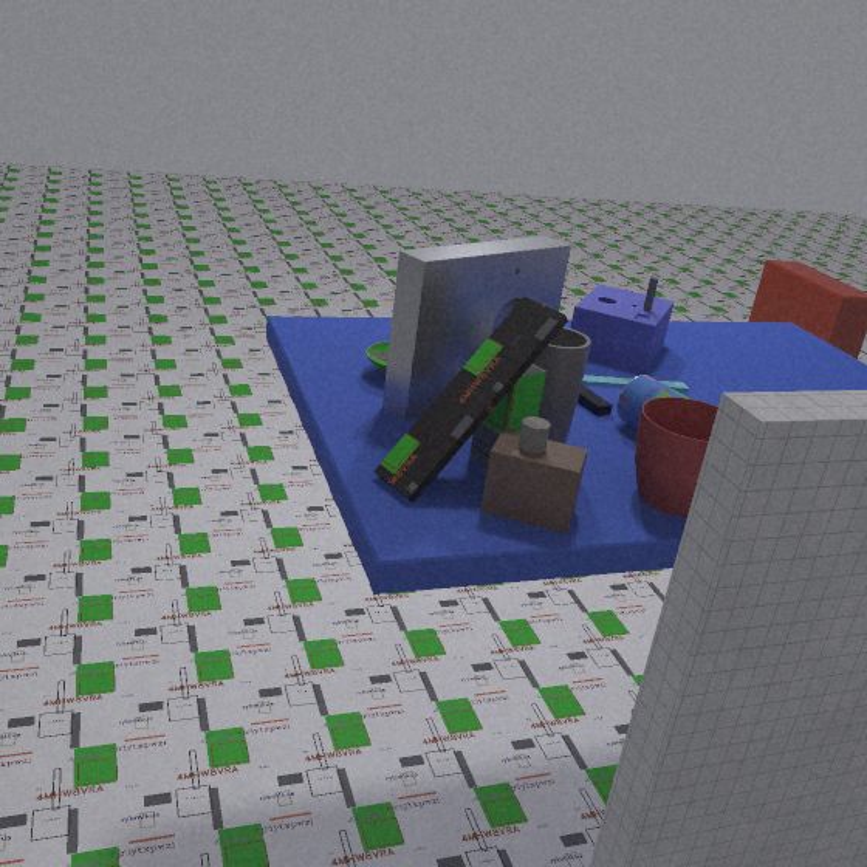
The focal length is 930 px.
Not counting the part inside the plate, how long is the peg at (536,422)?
roughly 0.8 inches
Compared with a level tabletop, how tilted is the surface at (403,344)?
roughly 90°
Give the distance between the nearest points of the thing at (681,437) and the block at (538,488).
roughly 2.2 inches
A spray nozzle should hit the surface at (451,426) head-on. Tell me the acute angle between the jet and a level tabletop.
roughly 45°
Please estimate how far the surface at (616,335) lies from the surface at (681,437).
roughly 14.3 inches
